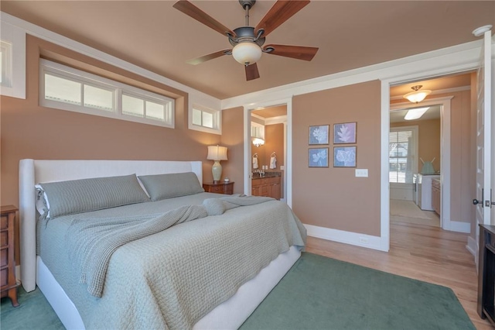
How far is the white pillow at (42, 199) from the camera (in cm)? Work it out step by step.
Edge pixels: (39, 184), (45, 218)
True size ≈ 34.4 cm
Size in the image = √((45 - 39)² + (218 - 184)²) = 35 px
Focal length ≈ 210 px
Distance = focal length · true size / size in the image = 210 · 34.4 / 35 = 206.4 cm
